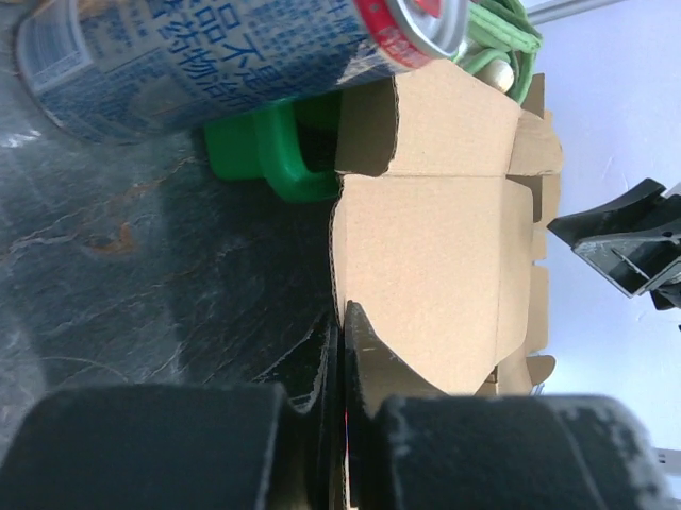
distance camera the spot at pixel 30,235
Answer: Around 14.0 cm.
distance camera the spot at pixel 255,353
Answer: Around 22.7 cm.
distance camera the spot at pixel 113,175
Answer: Around 16.3 cm.
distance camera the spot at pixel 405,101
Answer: Around 16.4 cm.
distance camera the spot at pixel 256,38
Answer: Around 8.7 cm.
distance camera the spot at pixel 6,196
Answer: Around 13.5 cm.
